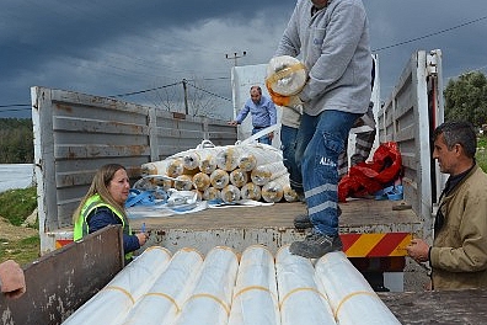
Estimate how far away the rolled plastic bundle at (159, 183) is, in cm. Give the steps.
Edges: (148, 178), (173, 185)
Real size ≈ 24.0 cm
Size in the image = √((173 − 148)² + (185 − 178)²) = 26 px
Focal length ≈ 620 px
Depth = focal length × real size / size in the image = 620 × 24.0 / 26 = 572.3 cm
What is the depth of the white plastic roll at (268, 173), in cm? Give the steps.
Edges: (251, 180), (283, 163)
Real size ≈ 33.8 cm
Size in the image = √((283 − 251)² + (180 − 163)²) = 36 px
Depth = focal length × real size / size in the image = 620 × 33.8 / 36 = 582.1 cm
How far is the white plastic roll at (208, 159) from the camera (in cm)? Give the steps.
Edges: (208, 148), (208, 174)
Real size ≈ 24.5 cm
Size in the image = 174 − 148 = 26 px
Depth = focal length × real size / size in the image = 620 × 24.5 / 26 = 584.2 cm
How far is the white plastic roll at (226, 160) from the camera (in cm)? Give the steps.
Edges: (228, 146), (228, 171)
Real size ≈ 23.6 cm
Size in the image = 171 − 146 = 25 px
Depth = focal length × real size / size in the image = 620 × 23.6 / 25 = 585.3 cm
